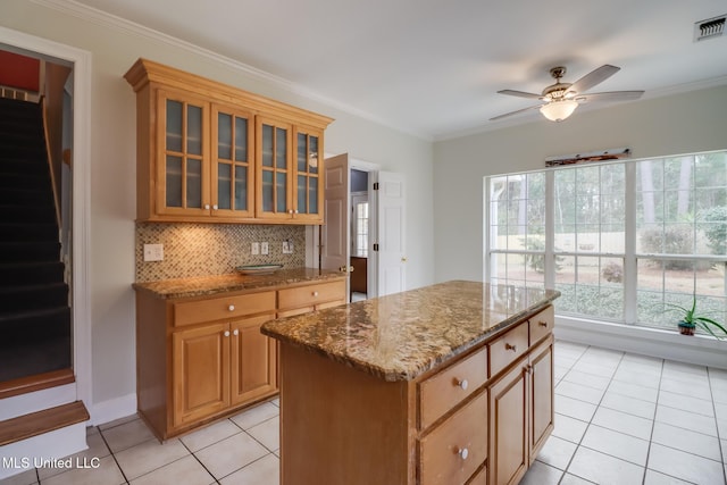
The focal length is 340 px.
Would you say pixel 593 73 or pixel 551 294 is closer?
pixel 551 294

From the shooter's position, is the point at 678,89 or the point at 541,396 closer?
the point at 541,396

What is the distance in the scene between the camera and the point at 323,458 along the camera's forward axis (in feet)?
3.79

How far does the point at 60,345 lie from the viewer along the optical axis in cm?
281

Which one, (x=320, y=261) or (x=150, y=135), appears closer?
(x=150, y=135)

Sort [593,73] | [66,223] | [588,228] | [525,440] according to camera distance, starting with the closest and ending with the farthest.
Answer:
[525,440], [593,73], [66,223], [588,228]

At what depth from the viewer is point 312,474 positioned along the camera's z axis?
119 cm

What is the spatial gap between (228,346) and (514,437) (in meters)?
1.77

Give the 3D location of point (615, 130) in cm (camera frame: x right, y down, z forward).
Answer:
(281, -126, 385)

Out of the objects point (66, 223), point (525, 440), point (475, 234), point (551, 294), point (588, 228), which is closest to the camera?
point (525, 440)

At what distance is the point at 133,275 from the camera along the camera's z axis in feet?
8.04

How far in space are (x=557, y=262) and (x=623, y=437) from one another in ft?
8.21

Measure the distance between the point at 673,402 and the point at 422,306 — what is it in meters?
2.49

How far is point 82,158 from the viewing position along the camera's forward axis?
2240 mm

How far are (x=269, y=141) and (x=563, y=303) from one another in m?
3.95

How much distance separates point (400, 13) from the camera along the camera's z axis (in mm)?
2305

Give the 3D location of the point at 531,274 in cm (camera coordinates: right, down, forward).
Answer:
(223, 42, 458)

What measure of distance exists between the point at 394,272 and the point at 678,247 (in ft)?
10.0

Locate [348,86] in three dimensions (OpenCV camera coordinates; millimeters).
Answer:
(-155, -1577, 3492)

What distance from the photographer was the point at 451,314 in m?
1.52

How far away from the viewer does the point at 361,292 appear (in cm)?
676

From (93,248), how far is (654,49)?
14.6ft

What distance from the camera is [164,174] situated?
229 centimetres
